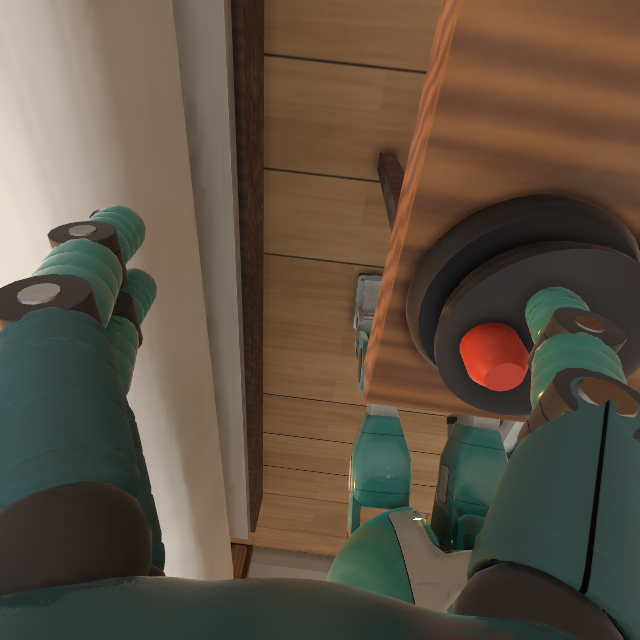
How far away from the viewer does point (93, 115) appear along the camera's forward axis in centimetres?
33.2

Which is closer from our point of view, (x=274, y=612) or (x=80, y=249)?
(x=274, y=612)

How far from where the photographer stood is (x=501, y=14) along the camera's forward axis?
0.139 m

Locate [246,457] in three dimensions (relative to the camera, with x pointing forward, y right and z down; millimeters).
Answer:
(1271, -258, 483)

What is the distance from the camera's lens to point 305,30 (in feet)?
2.547

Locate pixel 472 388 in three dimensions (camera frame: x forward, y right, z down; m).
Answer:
(0.188, 0.079, 0.036)

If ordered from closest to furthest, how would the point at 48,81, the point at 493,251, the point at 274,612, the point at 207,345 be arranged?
the point at 274,612
the point at 493,251
the point at 48,81
the point at 207,345

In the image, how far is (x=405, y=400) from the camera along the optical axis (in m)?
0.261

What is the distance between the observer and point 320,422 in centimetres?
149.4

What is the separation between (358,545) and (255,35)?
0.898 metres

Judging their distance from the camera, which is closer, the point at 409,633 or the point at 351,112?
the point at 409,633

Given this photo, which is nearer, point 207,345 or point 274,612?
point 274,612

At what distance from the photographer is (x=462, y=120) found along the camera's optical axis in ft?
0.525

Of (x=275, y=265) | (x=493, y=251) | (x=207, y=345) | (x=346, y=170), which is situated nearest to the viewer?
(x=493, y=251)

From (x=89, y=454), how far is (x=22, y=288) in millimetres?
46

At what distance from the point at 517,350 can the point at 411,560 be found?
42.0cm

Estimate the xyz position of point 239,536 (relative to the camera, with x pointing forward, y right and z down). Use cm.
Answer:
(156.5, -34.8, 93.6)

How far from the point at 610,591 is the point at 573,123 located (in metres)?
0.180

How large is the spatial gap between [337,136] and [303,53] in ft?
0.599

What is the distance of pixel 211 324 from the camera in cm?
92.0

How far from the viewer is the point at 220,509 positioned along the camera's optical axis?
1.007 metres

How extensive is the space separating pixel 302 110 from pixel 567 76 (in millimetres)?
830

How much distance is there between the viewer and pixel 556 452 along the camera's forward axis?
64 millimetres
